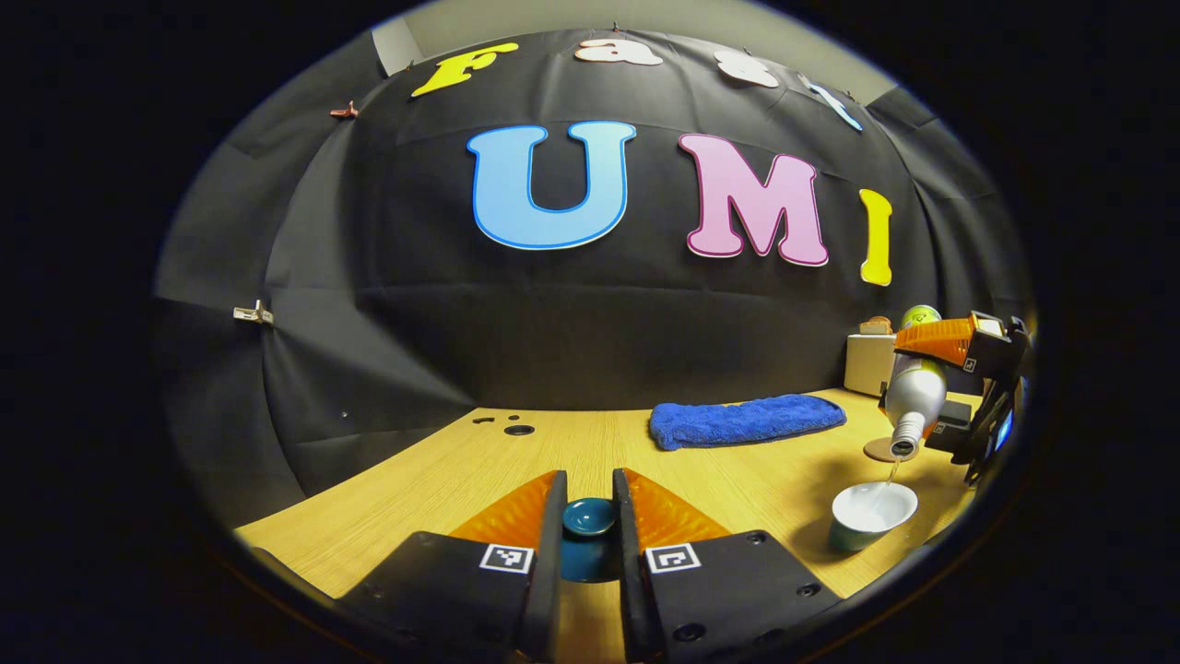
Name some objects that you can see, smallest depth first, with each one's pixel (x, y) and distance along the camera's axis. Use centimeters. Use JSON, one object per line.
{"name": "teal cup", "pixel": [586, 517], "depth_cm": 10.9}
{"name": "blue towel", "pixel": [673, 426], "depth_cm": 44.8}
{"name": "blue letter U", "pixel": [505, 210], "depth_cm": 49.2}
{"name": "pink letter M", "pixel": [725, 177], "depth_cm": 49.5}

